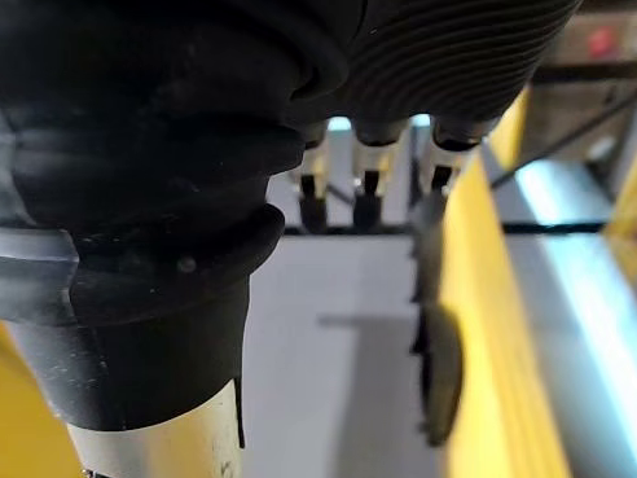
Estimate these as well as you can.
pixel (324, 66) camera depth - 6.6cm
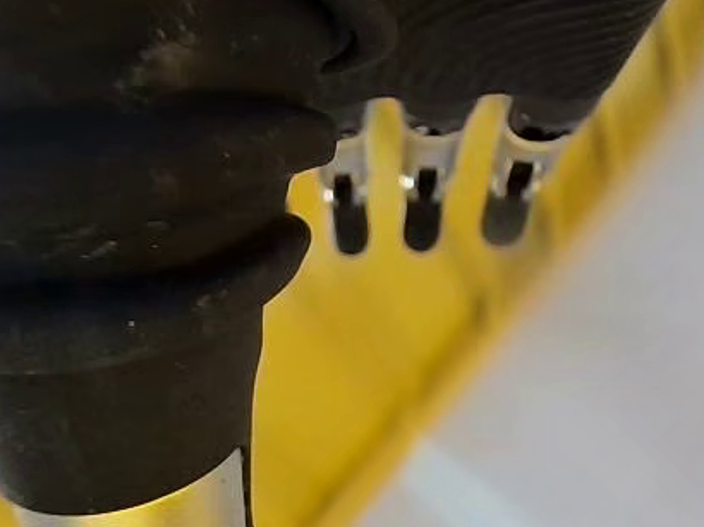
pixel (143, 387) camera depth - 6.5cm
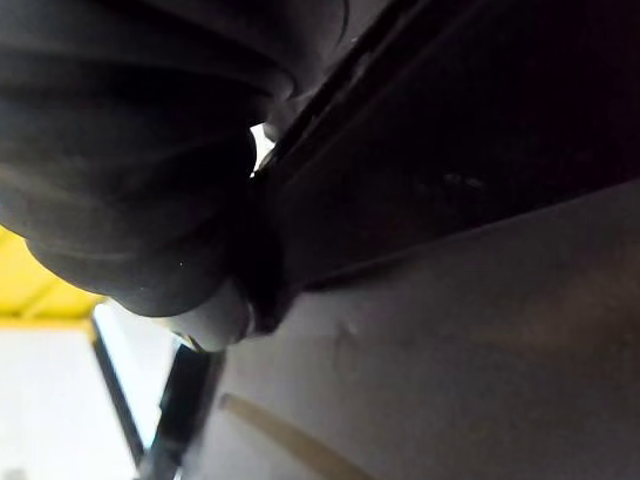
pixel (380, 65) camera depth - 7.1cm
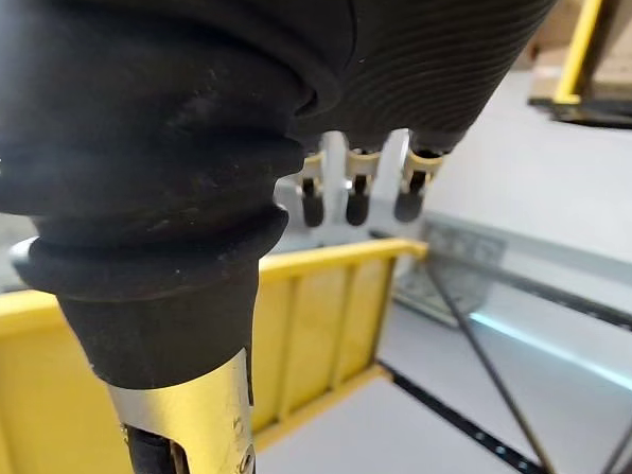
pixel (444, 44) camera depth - 6.3cm
